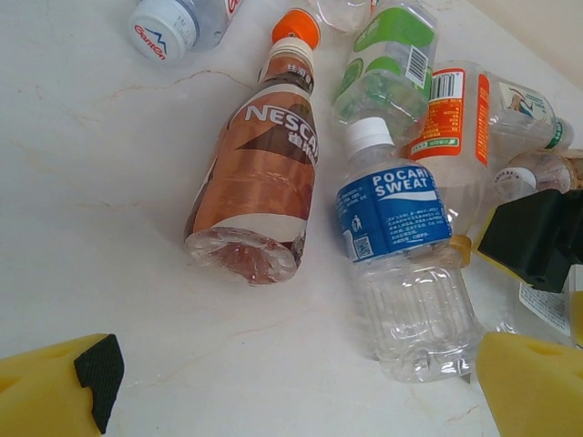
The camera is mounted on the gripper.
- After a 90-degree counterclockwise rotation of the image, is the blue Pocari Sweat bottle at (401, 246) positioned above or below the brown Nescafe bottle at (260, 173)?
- above
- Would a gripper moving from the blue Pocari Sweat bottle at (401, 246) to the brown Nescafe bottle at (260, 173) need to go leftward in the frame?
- yes
